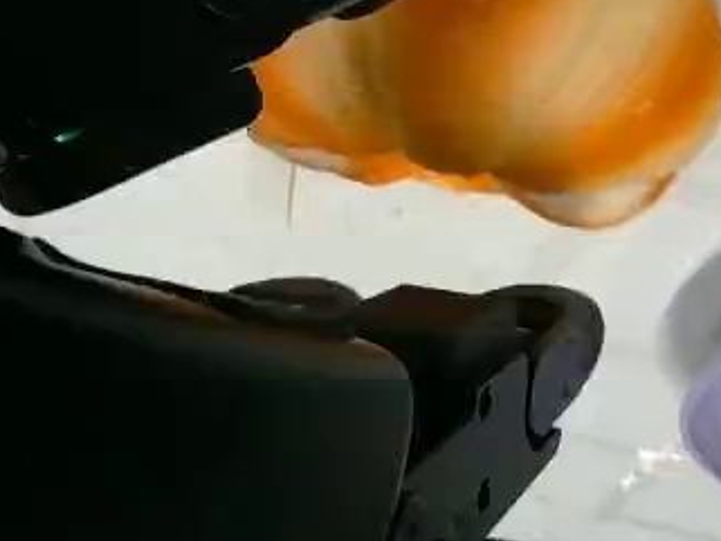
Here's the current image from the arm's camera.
- What's the depth to the roll at pixel 526,54?
- About 13.9 centimetres.
- Find the depth of point 448,41.
- About 14.1 centimetres.
- dist point 463,1 to the roll at pixel 526,54?
- About 1.3 centimetres.
- Measure the straight-line distance from point 418,120 to point 713,369.
- About 13.9 centimetres.
- Calculate the distance from point 448,41 to point 479,88.
- About 0.9 centimetres.
